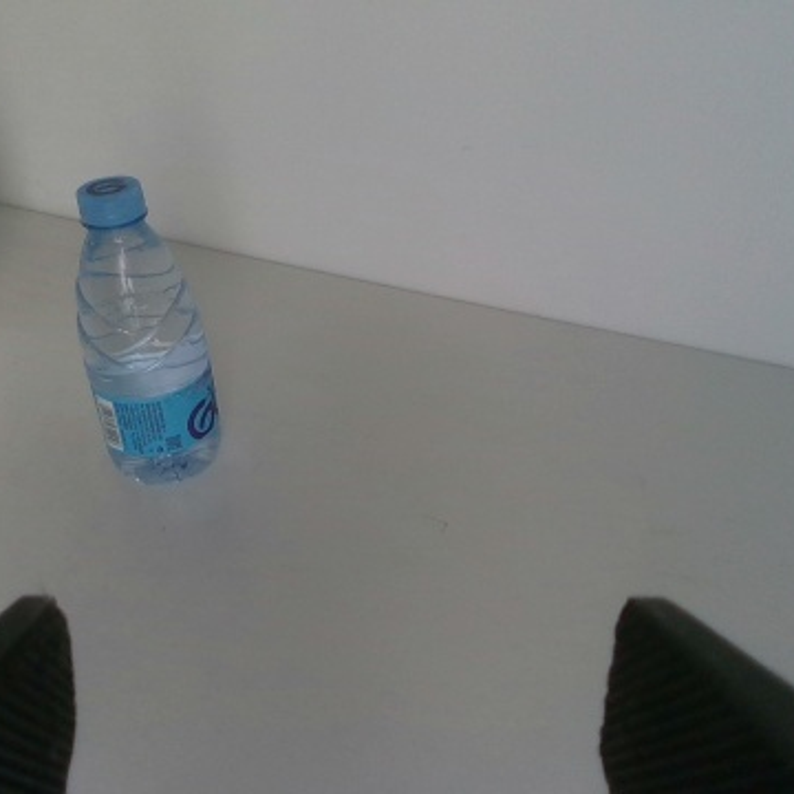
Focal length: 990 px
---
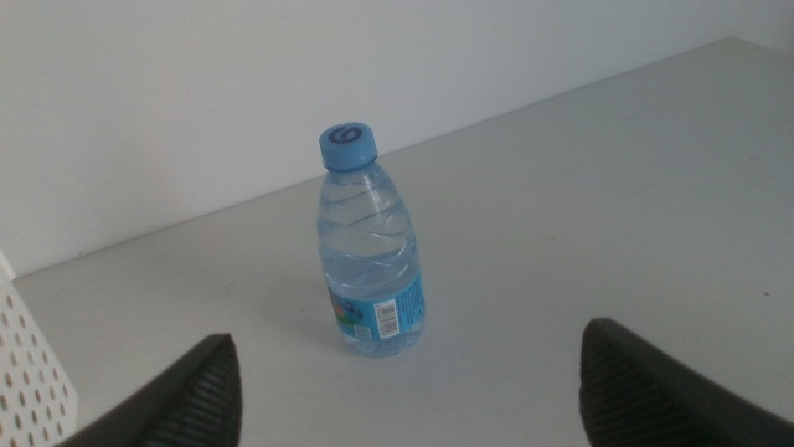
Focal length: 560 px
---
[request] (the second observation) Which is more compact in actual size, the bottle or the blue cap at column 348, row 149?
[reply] The blue cap
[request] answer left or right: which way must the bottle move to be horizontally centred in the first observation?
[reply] Right
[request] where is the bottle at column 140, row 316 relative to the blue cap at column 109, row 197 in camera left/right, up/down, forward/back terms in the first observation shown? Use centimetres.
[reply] Right 1.1 centimetres, down 5.4 centimetres and forward 2.3 centimetres
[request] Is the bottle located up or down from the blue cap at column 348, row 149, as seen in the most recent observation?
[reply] Down
